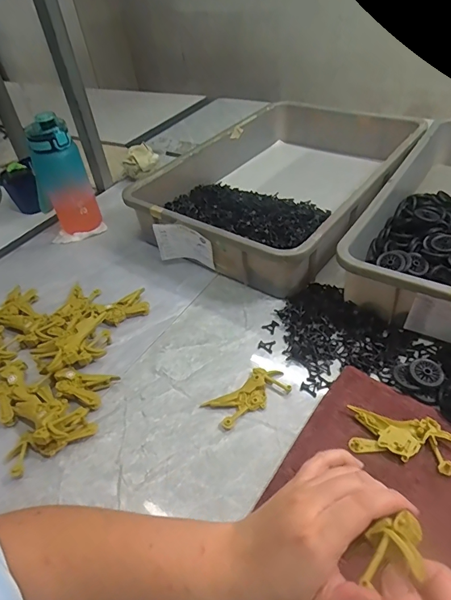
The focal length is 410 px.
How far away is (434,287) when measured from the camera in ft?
1.530

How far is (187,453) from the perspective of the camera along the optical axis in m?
0.449

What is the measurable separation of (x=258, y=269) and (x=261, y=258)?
0.081 ft

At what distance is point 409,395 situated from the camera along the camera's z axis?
471 millimetres

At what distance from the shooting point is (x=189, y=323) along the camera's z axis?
59.9 cm

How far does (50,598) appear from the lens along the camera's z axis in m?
0.302

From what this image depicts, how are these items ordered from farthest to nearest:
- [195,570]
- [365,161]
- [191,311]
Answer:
1. [365,161]
2. [191,311]
3. [195,570]

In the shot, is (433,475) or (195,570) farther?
(433,475)

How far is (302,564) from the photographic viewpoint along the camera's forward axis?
0.248m

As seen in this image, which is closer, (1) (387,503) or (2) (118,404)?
(1) (387,503)

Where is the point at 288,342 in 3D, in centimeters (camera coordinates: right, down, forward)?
(8.5, 5.7, 54.9)

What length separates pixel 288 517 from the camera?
10.30 inches

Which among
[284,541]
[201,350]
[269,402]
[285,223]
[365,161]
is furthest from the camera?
[365,161]

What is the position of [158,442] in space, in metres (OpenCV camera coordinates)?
(-0.077, 0.162, 0.464)

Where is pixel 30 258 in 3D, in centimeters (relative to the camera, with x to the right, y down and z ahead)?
(-38.2, -8.2, 79.9)

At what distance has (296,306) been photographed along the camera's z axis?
1.899ft

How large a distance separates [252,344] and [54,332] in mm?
289

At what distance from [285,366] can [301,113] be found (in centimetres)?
67.4

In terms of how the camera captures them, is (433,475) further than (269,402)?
No

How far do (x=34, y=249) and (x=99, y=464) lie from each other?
0.519m

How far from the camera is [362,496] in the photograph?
260 mm

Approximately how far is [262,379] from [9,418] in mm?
311

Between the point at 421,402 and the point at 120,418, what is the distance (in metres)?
0.354
